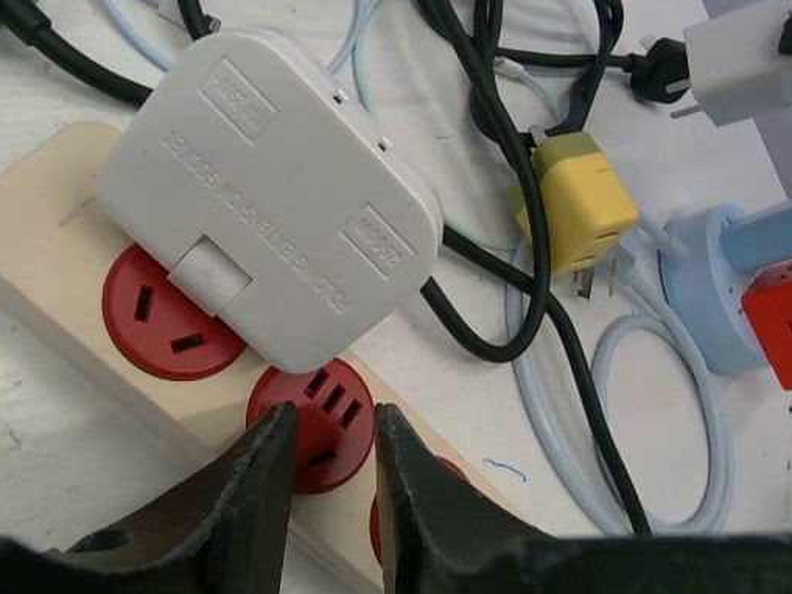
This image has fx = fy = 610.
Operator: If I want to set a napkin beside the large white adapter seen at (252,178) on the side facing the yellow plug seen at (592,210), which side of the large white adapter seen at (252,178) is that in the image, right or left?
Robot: right
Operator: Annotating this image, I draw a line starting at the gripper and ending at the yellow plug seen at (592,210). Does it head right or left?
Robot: right
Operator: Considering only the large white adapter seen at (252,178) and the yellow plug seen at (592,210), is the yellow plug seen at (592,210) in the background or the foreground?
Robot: the background
